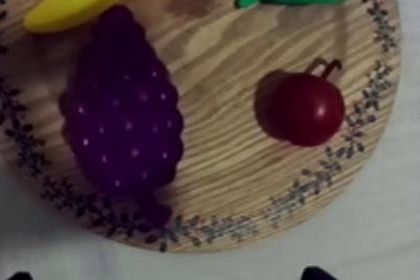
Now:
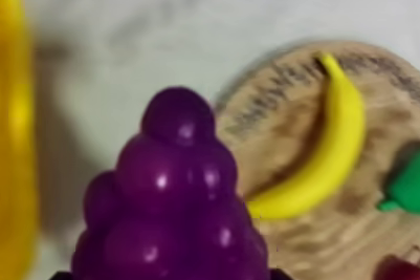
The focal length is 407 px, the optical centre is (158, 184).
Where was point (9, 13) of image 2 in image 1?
out of view
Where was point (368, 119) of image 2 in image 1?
out of view
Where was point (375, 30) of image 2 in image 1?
out of view
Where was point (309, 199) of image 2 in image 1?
out of view
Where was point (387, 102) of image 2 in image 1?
out of view
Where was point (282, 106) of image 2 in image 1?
out of view
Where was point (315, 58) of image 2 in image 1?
out of view
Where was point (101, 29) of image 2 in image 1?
out of view
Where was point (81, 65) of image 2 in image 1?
out of view
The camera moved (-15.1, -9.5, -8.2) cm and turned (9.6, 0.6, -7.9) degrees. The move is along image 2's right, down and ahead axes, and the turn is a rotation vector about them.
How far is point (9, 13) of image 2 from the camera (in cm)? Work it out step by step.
In image 1: out of view, so can't triangulate
Depth: about 21.5 cm
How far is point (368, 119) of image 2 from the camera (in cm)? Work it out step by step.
In image 1: out of view, so can't triangulate
Depth: about 35.1 cm
